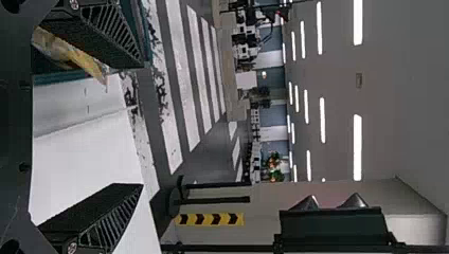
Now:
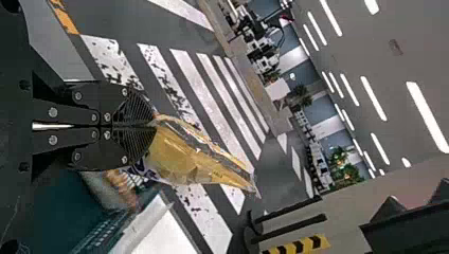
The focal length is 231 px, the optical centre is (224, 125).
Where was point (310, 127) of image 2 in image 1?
[259, 127]
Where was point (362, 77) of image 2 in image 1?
[321, 99]
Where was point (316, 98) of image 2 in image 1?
[274, 104]
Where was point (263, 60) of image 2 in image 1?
[244, 47]
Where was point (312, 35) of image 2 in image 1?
[296, 45]
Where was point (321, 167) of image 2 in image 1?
[255, 165]
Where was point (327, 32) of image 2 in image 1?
[310, 47]
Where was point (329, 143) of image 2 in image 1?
[270, 147]
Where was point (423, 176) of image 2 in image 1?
[337, 191]
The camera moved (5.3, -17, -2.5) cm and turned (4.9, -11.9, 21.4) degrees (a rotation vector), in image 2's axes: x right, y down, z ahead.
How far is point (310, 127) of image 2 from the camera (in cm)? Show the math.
Same point in image 1: (259, 127)
Lens distortion: small
Without the rotation = (259, 127) rotated by (-4.9, 11.9, -21.4) degrees = (311, 124)
Disparity in y = 124 - 127 = -3 px, too small to triangulate
Estimated depth ≈ 1352.1 cm
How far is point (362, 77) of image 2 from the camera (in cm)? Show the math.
Same point in image 1: (321, 99)
Lens distortion: small
Without the rotation = (321, 99) rotated by (-4.9, 11.9, -21.4) degrees = (366, 70)
Disparity in y = 70 - 77 = -7 px, too small to triangulate
Estimated depth ≈ 564.3 cm
